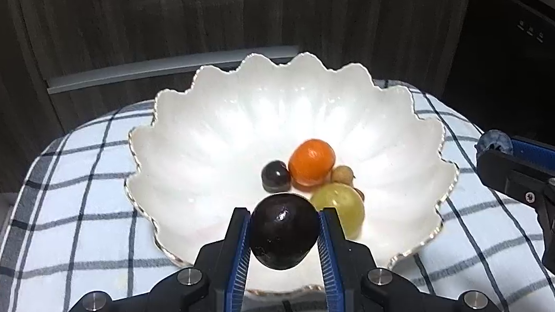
**If the image were rotated 180 degrees, which side of the blueberry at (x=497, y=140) would the dark round plum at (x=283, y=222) be on, right or left?
(A) right
(B) left**
(A) right

**When the blueberry is dragged toward the photo's centre, which side of it leads, right or left?
(A) left
(B) right**
(A) left

**After mirroring the image left-to-right, is the blue-checked cloth at (x=75, y=236) on the right or left side?
(A) right
(B) left**
(A) right

**Is a right pan the correct fix for the blue-checked cloth at (x=75, y=236) being off-centre?
(A) yes
(B) no**
(B) no

**Suppose the blueberry and the orange fruit at (x=312, y=160) were shifted, keeping their distances from the camera, so it looked straight through both. Which would be at the back, the orange fruit at (x=312, y=160) or the blueberry?
(A) the orange fruit
(B) the blueberry**
(A) the orange fruit

